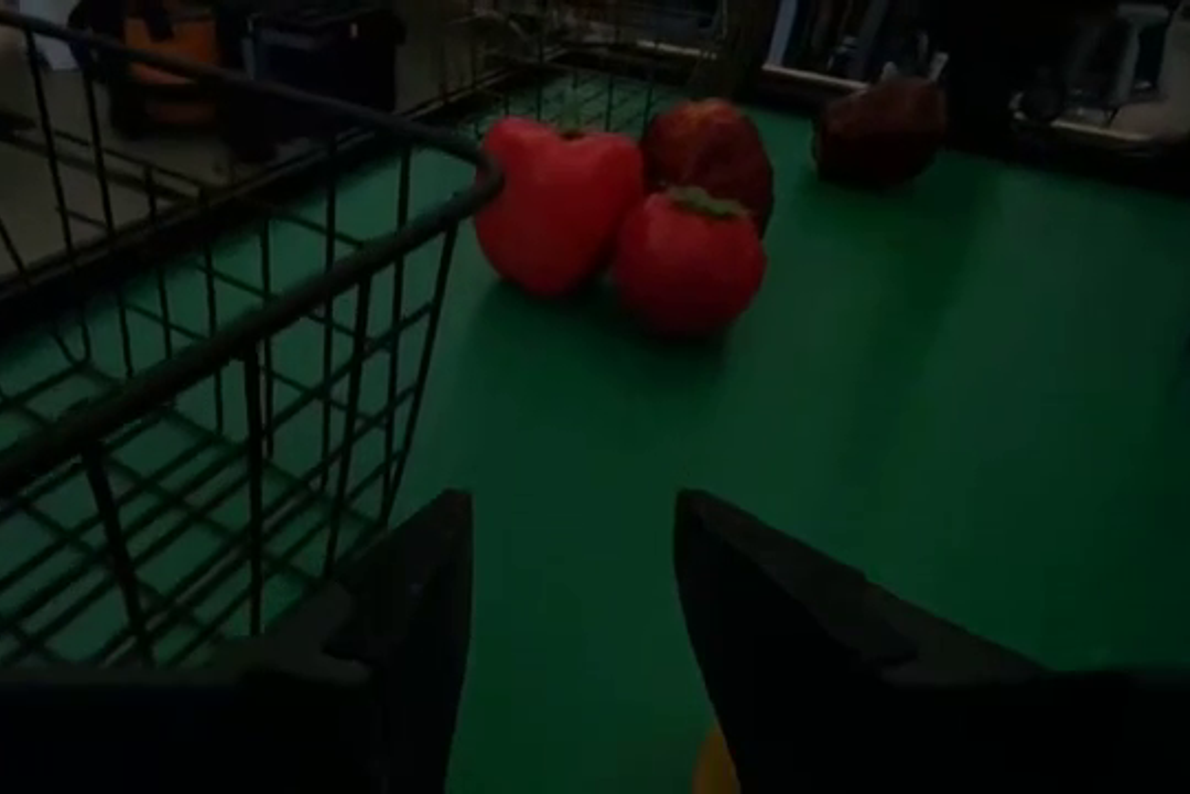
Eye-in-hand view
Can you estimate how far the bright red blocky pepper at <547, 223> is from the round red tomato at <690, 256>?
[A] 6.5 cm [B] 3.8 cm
[A]
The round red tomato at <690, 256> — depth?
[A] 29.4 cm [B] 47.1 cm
[A]
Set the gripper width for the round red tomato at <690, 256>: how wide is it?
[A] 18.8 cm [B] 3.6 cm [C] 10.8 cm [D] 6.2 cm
[D]
